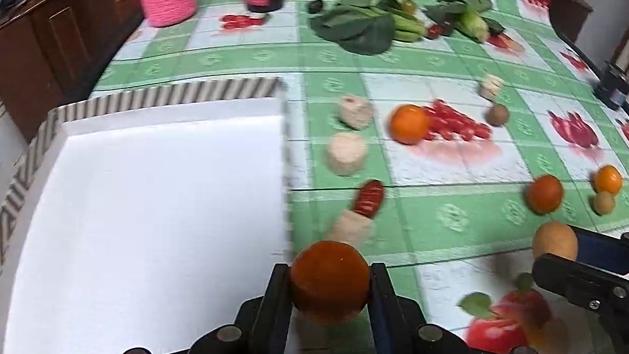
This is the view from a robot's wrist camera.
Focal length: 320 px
Operator: Pulled directly away from the camera, would the red fruit located at <498, 336> lead the way ahead of the dark orange round fruit located at <328, 275>?
(A) no
(B) yes
Robot: (B) yes
Operator: If the picture were gradually cropped from its right side, which of the red fruit located at <498, 336> or the dark orange round fruit located at <328, 275> would survive longer?
(A) the dark orange round fruit
(B) the red fruit
Robot: (A) the dark orange round fruit
Operator: If the lens is focused on the dark orange round fruit located at <328, 275>, should I tell the photographer to turn the focus farther or nearer to sharpen the red fruit located at <498, 336>?
(A) nearer
(B) farther
Robot: (B) farther
Operator: Along the image's horizontal, which way should someone push the dark orange round fruit located at <328, 275> to move it toward the red fruit located at <498, 336>, right or left?
(A) left
(B) right
Robot: (B) right
